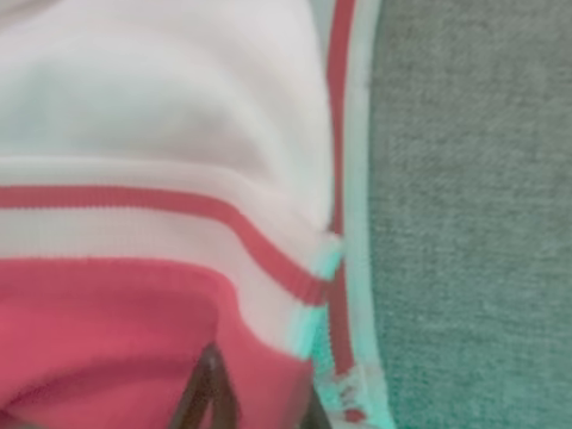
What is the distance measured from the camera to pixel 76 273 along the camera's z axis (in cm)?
9.6

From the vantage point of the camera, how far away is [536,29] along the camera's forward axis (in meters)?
0.110

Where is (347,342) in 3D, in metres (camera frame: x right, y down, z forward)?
(0.010, 0.022, 0.099)

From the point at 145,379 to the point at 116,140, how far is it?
40mm

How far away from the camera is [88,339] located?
96mm

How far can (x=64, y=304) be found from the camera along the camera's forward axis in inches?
3.82

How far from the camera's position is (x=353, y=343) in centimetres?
9.9

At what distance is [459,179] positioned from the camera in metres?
0.105

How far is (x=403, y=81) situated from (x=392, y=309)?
0.040 metres

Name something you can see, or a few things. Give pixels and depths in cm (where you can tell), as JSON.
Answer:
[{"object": "red fabric", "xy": [256, 393]}, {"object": "striped white sleeve", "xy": [49, 106], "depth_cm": 9.4}]

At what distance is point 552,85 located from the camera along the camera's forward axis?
0.353 ft

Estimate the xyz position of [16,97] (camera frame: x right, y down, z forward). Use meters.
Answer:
(-0.043, -0.019, 0.094)

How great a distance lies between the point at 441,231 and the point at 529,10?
4.1 centimetres

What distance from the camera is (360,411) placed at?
0.318 feet
